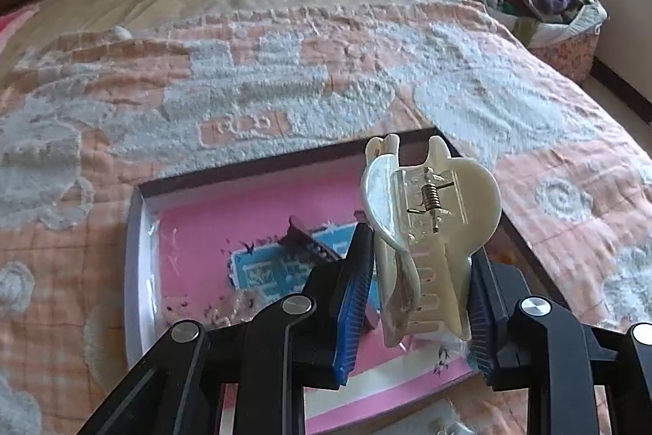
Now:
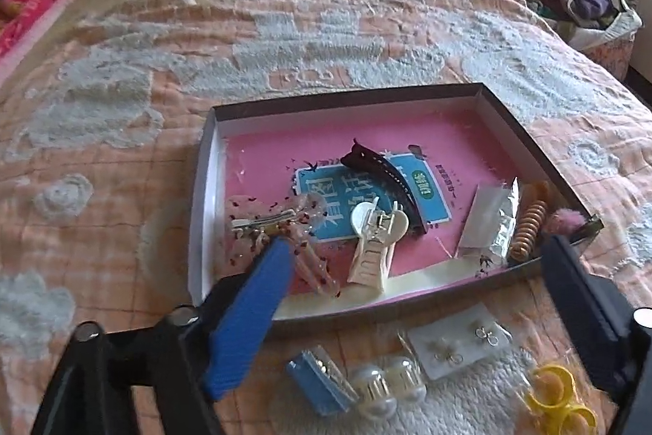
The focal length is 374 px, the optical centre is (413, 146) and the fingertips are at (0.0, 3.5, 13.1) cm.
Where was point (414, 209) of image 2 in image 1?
[362, 297]
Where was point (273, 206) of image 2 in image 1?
[208, 309]
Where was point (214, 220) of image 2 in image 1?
[151, 320]
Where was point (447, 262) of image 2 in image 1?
[401, 358]
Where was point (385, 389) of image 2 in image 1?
out of view
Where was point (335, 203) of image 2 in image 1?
[274, 296]
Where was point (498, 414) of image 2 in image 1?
out of view
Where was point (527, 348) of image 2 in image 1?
out of view
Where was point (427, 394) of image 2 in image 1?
out of view
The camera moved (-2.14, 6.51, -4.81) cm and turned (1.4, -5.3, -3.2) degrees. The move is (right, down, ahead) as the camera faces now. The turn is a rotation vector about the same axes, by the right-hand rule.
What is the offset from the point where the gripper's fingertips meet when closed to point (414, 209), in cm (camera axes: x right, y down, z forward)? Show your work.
In image 1: (362, 297)
Lens distortion: too large to triangulate
Depth by eye ≈ 28.7 cm
Right of the camera = (x − centre x) × depth / focal length = (414 − 413) × 28.7 / 374 = 0.1 cm
Down from the camera = (y − centre y) × depth / focal length = (209 − 146) × 28.7 / 374 = 4.8 cm
Offset = (right, down, depth) − fingertips = (0.1, 4.8, 28.7) − (0.0, 3.5, 13.1) = (0.1, 1.3, 15.6) cm
Is that point where the fingertips would close? no
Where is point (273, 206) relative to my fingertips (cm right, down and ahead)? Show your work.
In image 1: (208, 309)
Lens distortion: too large to triangulate
Depth by eye ≈ 26.8 cm
Right of the camera ≈ -10.7 cm
Down from the camera ≈ 4.6 cm
Offset = (right, down, depth) − fingertips = (-10.7, 4.6, 26.8) − (0.0, 3.5, 13.1) = (-10.7, 1.1, 13.7) cm
Is that point where the fingertips would close? no
